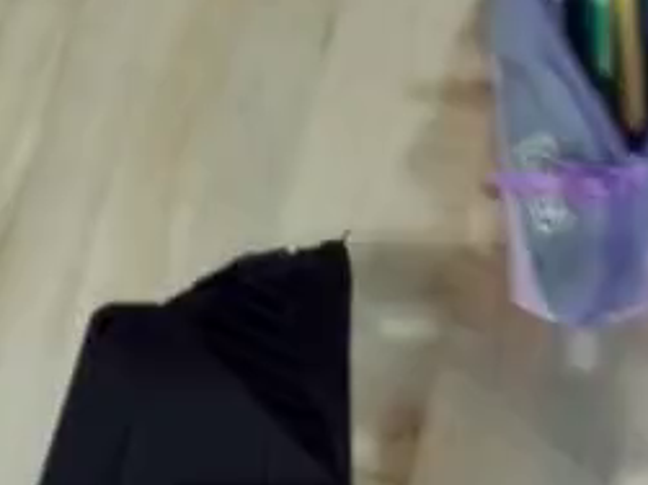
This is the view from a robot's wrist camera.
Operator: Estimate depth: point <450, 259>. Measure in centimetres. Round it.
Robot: Its depth is about 46 centimetres.
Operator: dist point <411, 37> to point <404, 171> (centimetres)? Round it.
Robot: Around 7 centimetres.
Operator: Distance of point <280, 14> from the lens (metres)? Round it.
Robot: About 0.48 metres from the camera.
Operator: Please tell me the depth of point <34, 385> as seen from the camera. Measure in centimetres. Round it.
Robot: 48 centimetres from the camera.
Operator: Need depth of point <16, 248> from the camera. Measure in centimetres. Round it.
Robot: It's about 49 centimetres away.
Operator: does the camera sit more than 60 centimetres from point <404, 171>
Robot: no
